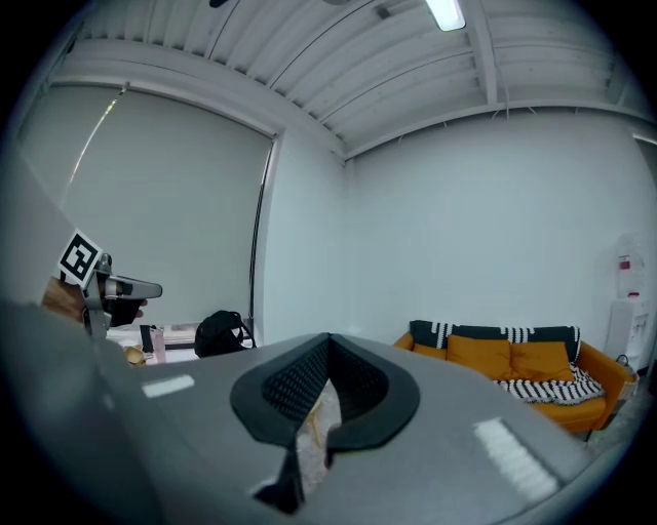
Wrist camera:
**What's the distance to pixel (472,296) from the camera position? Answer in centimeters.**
100.8

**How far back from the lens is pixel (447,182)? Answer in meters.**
1.183

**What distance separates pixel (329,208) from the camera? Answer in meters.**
1.730

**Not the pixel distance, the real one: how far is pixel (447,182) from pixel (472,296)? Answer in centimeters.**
107.3

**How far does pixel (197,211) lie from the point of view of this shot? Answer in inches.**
38.2

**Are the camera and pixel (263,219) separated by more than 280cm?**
no

